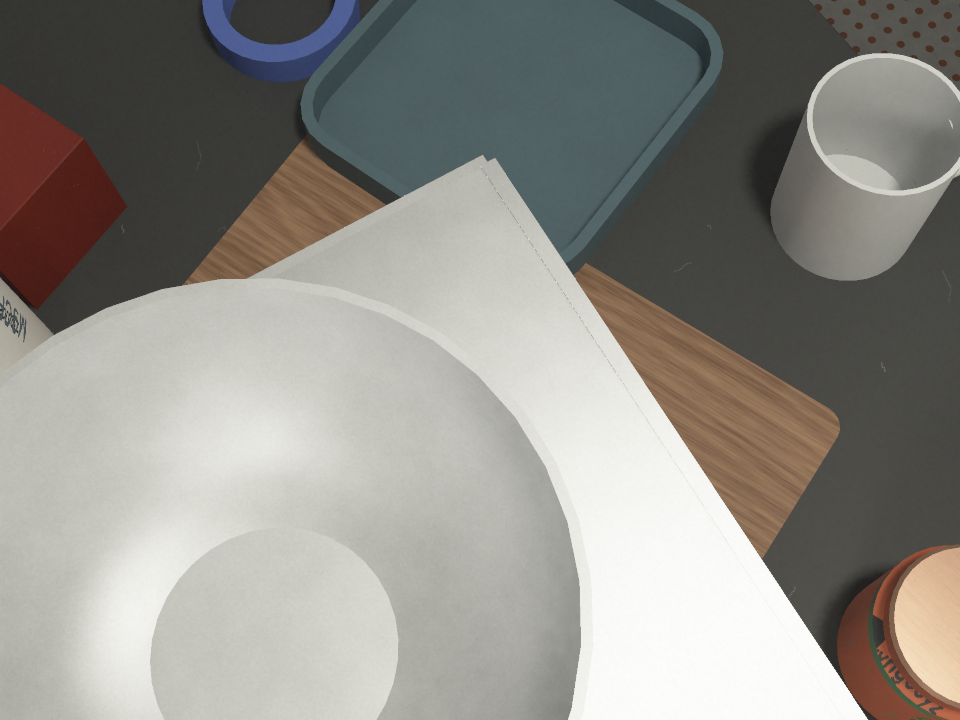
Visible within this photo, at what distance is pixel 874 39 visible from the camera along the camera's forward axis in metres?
1.919

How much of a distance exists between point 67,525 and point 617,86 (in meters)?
0.557

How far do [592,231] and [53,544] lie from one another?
464 mm

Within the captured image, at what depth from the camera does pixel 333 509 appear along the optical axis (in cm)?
39.6

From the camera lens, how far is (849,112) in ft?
2.525

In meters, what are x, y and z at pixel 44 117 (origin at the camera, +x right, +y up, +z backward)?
(-0.255, 0.142, -0.750)

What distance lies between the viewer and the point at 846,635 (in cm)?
69.0

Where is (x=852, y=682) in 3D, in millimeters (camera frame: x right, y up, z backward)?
(201, -174, -690)

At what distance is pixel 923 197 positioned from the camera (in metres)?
0.695

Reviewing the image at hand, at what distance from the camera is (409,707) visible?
0.375m

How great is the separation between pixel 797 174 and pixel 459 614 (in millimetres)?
442

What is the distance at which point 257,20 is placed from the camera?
873mm

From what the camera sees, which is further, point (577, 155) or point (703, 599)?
point (577, 155)

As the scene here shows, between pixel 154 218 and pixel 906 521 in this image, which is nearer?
pixel 906 521

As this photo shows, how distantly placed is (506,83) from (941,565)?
0.414 m

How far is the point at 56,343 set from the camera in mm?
349

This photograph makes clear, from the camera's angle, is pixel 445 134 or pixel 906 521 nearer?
pixel 906 521
